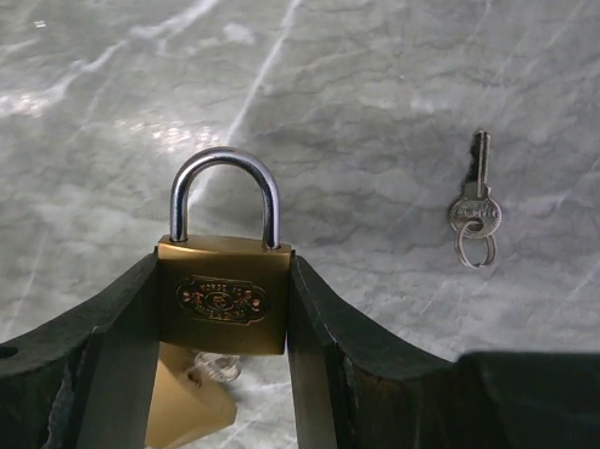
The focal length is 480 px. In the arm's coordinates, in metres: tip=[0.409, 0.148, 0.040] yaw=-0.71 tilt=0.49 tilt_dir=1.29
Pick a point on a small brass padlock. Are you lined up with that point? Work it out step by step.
Small brass padlock: pixel (223, 297)
Spot straight below the gripper: (224, 263)
Error right in the picture ≈ 0.004 m
Error up in the picture ≈ -0.002 m
Picture right, in the arm's axes = (cos(yaw), sin(yaw)) = (cos(-0.71), sin(-0.71)) = (0.758, -0.652)
Picture up, in the arm's axes = (-sin(yaw), cos(yaw)) = (0.652, 0.758)
Move = error right × picture right + error up × picture up = 0.004 × (0.758, -0.652) + (-0.002) × (0.652, 0.758) = (0.002, -0.004) m
Target = tip + move = (0.409, 0.148) + (0.002, -0.004) = (0.411, 0.144) m
Length of the move = √(0.002² + (-0.004)²) = 0.004 m
Lined up (within 0.02 m)? 0.004 < 0.02, so yes
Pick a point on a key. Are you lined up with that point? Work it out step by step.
Key: pixel (474, 206)
Spot straight below the gripper: (224, 263)
Error right in the picture ≈ 0.075 m
Error up in the picture ≈ 0.016 m
Picture right, in the arm's axes = (cos(yaw), sin(yaw)) = (cos(-0.71), sin(-0.71)) = (0.758, -0.652)
Picture up, in the arm's axes = (-sin(yaw), cos(yaw)) = (0.652, 0.758)
Move = error right × picture right + error up × picture up = 0.075 × (0.758, -0.652) + 0.016 × (0.652, 0.758) = (0.067, -0.037) m
Target = tip + move = (0.409, 0.148) + (0.067, -0.037) = (0.476, 0.111) m
Length of the move = √(0.067² + (-0.037)²) = 0.077 m
Lined up (within 0.02 m)? 0.077 ≥ 0.02, so no
